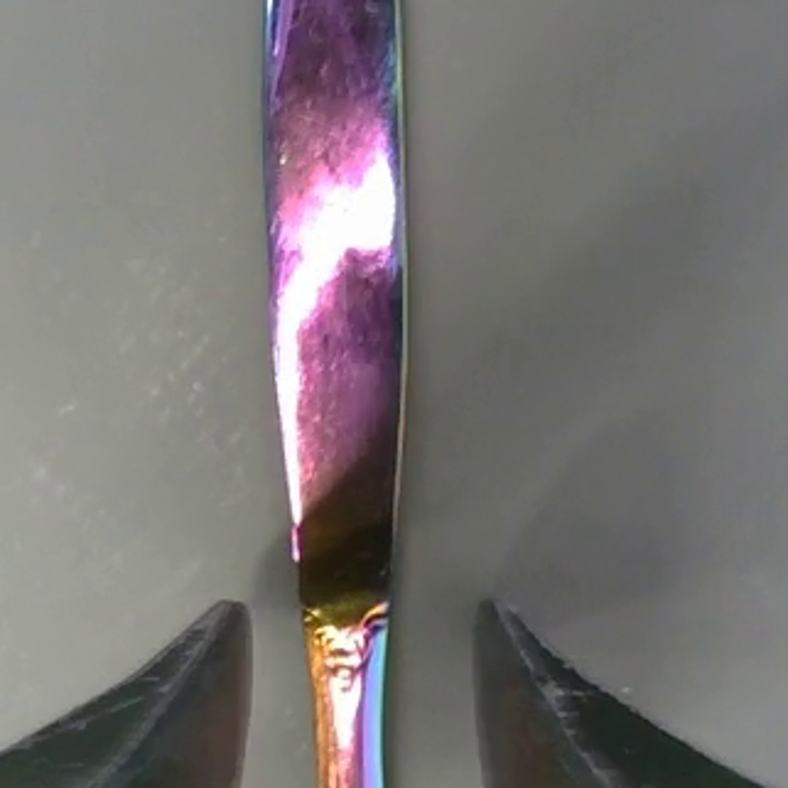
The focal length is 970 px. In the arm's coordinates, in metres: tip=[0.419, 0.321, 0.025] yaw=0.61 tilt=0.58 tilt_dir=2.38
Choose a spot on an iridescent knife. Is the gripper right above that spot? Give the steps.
Iridescent knife: pixel (330, 40)
Spot straight below the gripper: (360, 613)
Gap right in the picture ≈ -0.005 m
Gap up in the picture ≈ 0.082 m
Picture right, in the arm's axes = (cos(yaw), sin(yaw)) = (cos(0.61), sin(0.61)) = (0.820, 0.573)
Picture up, in the arm's axes = (-sin(yaw), cos(yaw)) = (-0.573, 0.820)
Move = gap right * picture right + gap up * picture up = -0.005 * (0.820, 0.573) + 0.082 * (-0.573, 0.820) = (-0.051, 0.064) m
New position = tip + move = (0.419, 0.321) + (-0.051, 0.064) = (0.368, 0.385) m
Distance to move = sqrt((-0.051)^2 + 0.064^2) = 0.082 m
Lined up (within 0.02 m)? 0.082 >= 0.02, so no
